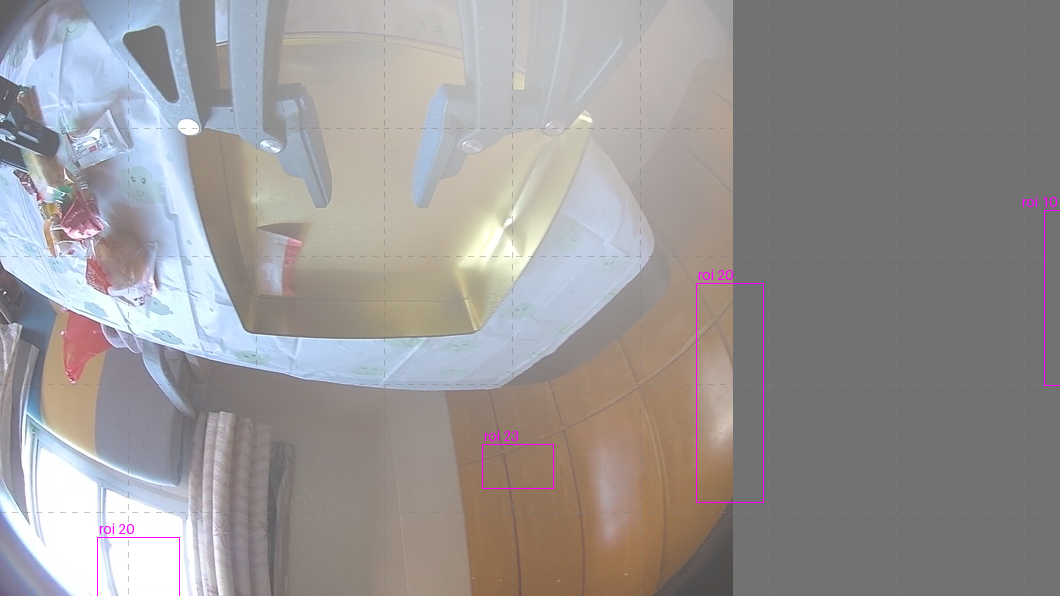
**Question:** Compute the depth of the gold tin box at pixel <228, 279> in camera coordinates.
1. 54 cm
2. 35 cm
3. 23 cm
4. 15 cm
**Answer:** 3.

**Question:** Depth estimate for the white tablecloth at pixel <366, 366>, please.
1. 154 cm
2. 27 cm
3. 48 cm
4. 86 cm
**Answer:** 3.

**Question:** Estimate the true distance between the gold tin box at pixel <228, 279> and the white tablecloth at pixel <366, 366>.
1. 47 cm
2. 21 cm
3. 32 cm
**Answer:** 3.

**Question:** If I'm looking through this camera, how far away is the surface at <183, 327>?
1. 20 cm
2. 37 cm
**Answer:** 2.

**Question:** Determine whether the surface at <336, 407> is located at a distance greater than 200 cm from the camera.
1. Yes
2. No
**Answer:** 2.

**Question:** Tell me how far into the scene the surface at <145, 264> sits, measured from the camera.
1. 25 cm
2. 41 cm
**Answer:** 1.

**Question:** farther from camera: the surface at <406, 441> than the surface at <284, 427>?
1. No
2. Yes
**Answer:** 2.

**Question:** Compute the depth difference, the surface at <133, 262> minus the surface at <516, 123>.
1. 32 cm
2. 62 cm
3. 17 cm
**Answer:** 3.

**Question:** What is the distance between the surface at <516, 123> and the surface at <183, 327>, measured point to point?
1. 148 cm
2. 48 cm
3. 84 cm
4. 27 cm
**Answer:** 2.

